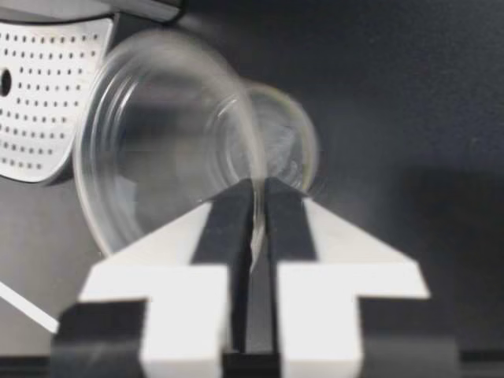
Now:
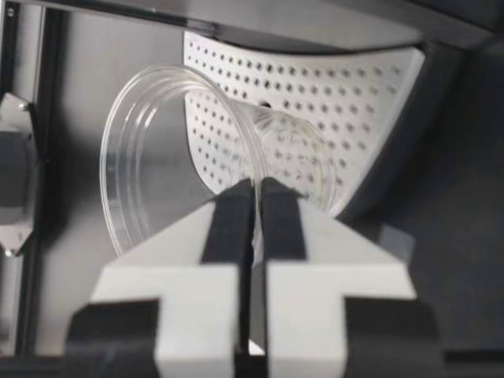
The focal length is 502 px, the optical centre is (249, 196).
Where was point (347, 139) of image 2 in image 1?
[67, 98]
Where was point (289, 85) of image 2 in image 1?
[23, 51]
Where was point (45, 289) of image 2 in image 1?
out of view
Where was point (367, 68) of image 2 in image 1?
[78, 34]
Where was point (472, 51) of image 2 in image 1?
[167, 23]
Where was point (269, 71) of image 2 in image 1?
[9, 38]
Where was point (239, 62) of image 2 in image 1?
out of view
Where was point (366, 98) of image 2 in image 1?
[78, 60]
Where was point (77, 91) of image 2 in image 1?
out of view
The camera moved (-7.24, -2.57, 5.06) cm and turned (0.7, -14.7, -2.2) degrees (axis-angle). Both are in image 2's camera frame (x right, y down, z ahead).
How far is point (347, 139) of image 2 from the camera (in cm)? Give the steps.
Same point in image 1: (67, 98)
Lens distortion: small
With the camera's turn undone = (67, 98) rotated by (-0.7, 14.7, 2.2) degrees = (207, 105)
Disparity in x = 207 - 347 = -140 px
Pixels from centre = 207 - 249 = -42 px
Depth = (focal length * move right - pixels from centre * move ahead) / disparity = (502 * (-7.24) - (-42) * 5.06) / (-140) = (-3634.48 - (-212.52)) / (-140) = -3421.96 / (-140) = 24.4 cm
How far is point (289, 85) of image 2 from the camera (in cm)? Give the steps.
Same point in image 1: (23, 51)
Lens distortion: small
With the camera's turn undone = (23, 51) rotated by (-0.7, 14.7, 2.2) degrees = (170, 63)
Disparity in x = 170 - 289 = -119 px
Pixels from centre = 170 - 249 = -79 px
Depth = (focal length * move right - pixels from centre * move ahead) / disparity = (502 * (-7.24) - (-79) * 5.06) / (-119) = (-3634.48 - (-399.74)) / (-119) = -3234.74 / (-119) = 27.2 cm
